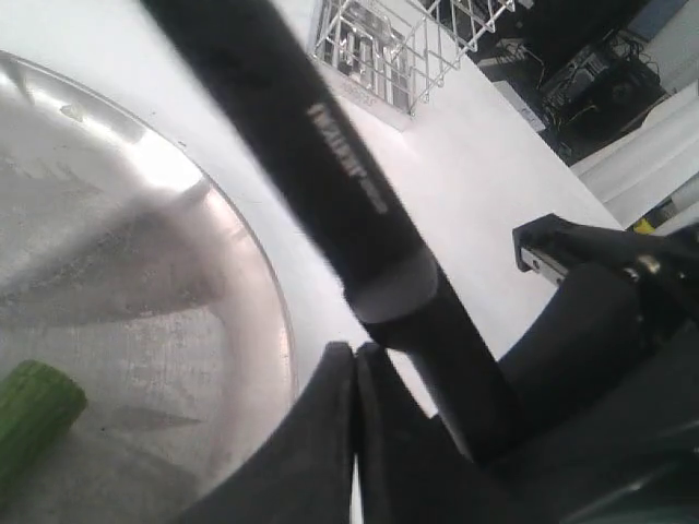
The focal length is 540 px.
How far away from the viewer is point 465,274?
1.213ft

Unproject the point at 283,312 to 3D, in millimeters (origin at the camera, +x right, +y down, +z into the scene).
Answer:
(-29, 33, 238)

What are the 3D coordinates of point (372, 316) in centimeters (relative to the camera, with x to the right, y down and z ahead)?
(0.5, 1.5, 10.0)

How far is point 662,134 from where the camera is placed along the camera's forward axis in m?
1.828

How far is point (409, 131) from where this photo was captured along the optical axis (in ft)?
1.492

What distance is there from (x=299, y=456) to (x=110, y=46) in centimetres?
29.3

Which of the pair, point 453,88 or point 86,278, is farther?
point 453,88

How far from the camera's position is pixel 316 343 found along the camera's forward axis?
25.4cm

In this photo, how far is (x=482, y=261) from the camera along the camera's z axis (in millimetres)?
394

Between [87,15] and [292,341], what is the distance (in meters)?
0.221

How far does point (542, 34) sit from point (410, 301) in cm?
342.3

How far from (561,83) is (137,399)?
349.9 cm

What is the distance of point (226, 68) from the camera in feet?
0.262

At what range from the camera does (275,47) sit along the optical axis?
0.269 ft

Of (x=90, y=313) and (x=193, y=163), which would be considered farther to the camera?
(x=193, y=163)

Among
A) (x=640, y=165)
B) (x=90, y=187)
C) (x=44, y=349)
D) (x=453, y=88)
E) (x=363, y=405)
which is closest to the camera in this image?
(x=363, y=405)

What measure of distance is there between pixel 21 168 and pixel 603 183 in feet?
6.646

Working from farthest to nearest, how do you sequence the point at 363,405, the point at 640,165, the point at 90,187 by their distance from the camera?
the point at 640,165 > the point at 90,187 > the point at 363,405

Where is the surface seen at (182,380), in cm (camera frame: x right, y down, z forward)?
(-6.2, 5.4, 20.4)

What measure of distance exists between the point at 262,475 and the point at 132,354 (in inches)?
5.87

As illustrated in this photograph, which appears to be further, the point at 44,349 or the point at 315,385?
the point at 44,349

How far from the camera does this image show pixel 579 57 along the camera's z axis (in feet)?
10.550

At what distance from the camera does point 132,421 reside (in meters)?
0.186
